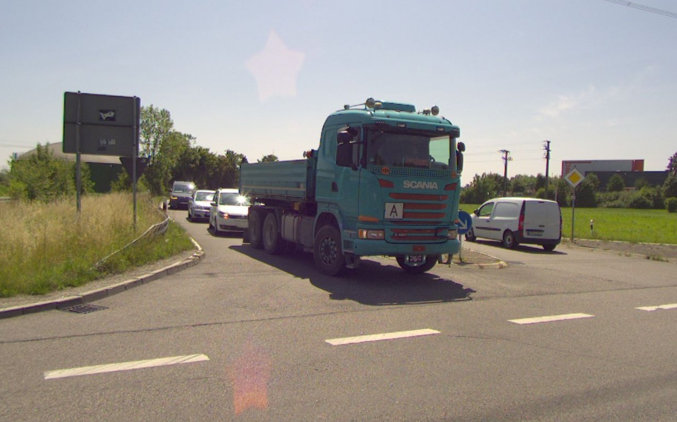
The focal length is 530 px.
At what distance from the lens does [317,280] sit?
10.1 metres

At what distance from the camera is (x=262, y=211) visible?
15.0m

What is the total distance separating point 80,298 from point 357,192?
5.15 meters

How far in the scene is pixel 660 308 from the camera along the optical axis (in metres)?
9.06

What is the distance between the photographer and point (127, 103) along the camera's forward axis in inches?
561

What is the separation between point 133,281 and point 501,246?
13305 mm

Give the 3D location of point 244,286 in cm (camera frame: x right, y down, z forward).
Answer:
(-161, 125, 896)

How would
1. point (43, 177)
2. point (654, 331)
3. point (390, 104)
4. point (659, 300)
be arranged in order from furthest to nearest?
point (43, 177)
point (390, 104)
point (659, 300)
point (654, 331)

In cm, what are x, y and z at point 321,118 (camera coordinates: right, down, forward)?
(-38, -193, 1146)

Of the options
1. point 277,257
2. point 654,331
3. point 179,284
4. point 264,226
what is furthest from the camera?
point 264,226

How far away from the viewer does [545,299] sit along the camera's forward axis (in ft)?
30.0

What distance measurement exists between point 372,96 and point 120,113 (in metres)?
7.42

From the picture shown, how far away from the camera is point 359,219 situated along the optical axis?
10217mm

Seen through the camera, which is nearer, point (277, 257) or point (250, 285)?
point (250, 285)

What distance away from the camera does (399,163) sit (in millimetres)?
10148

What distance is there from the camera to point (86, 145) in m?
13.9

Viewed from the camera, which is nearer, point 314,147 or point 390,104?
point 390,104

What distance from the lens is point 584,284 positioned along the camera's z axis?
11.2m

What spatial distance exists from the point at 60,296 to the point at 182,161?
2850 inches

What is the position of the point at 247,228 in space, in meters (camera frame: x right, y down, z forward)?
(-2.69, 0.49, 15.47)

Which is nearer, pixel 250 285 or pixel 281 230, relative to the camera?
pixel 250 285

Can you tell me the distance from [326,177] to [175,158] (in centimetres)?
6258

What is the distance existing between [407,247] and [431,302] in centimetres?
200
